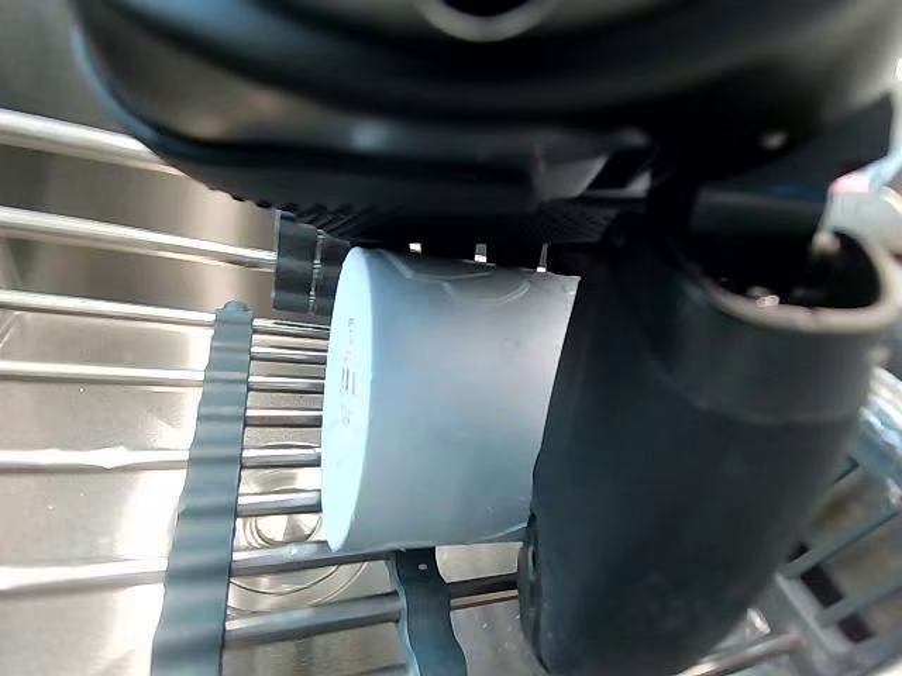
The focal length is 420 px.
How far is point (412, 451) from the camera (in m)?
0.077
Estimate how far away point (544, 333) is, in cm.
8.5
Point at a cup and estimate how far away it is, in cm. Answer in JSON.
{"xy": [439, 402], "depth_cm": 7.8}
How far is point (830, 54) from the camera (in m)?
0.038
